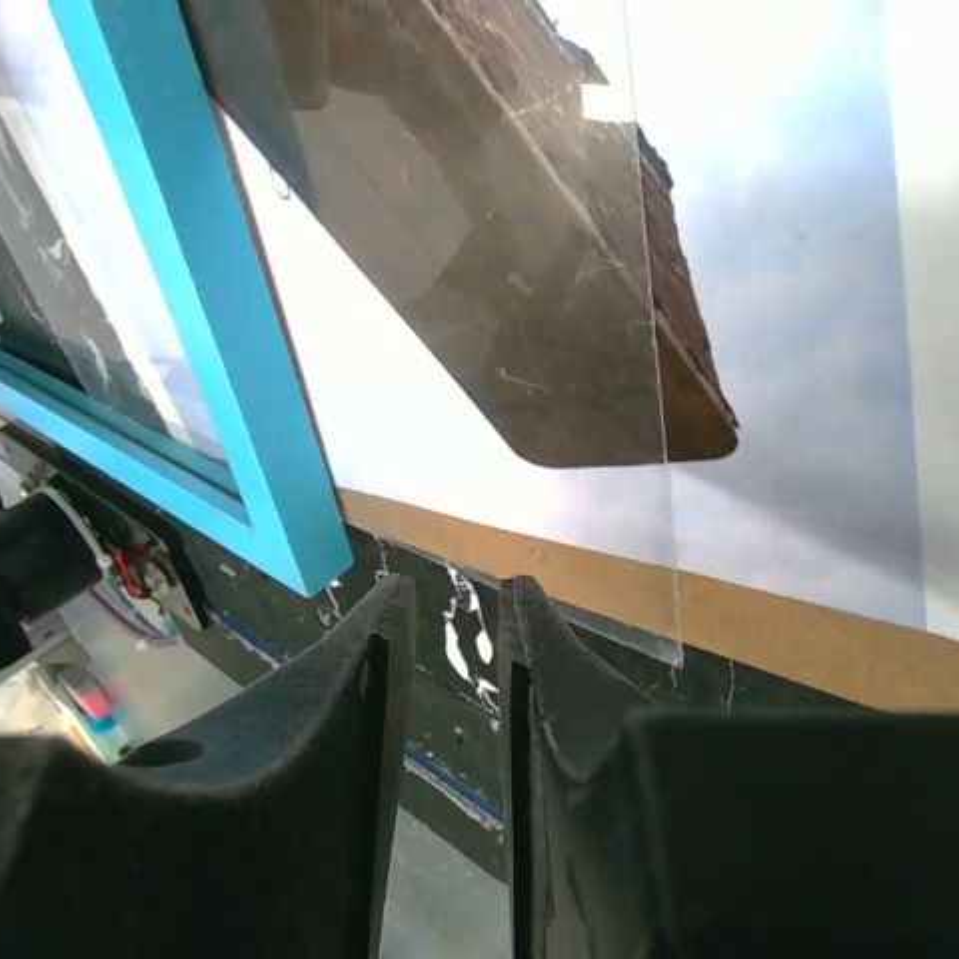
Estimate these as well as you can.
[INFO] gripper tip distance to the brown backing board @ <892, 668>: 8cm
